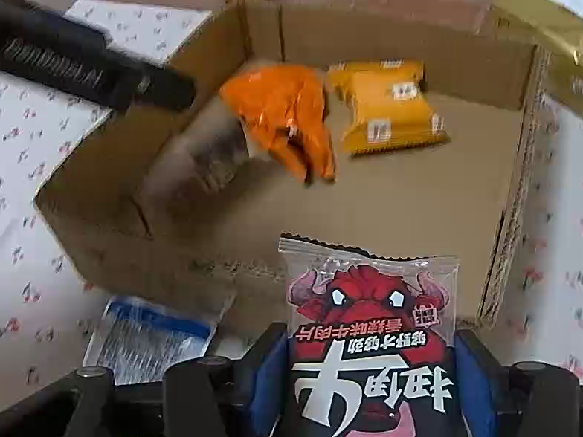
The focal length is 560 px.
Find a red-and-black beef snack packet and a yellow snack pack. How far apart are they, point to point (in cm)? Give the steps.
Red-and-black beef snack packet: at (369, 341), depth ≈ 12.4 cm
Yellow snack pack: at (389, 107), depth ≈ 37.3 cm
Gap in the image plane ≈ 10.1 cm
Depth gap = 37.3 − 12.4 = 24.9 cm
Distance = √(gap in the image plane² + depth gap²) = √(10.1² + 24.9²) = 26.9 cm
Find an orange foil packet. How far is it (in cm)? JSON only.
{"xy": [281, 107], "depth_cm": 37.8}
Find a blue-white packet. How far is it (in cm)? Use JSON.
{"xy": [146, 343], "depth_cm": 28.9}
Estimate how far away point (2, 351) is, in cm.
28.7
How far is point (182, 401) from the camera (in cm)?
8.1
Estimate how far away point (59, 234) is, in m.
0.28
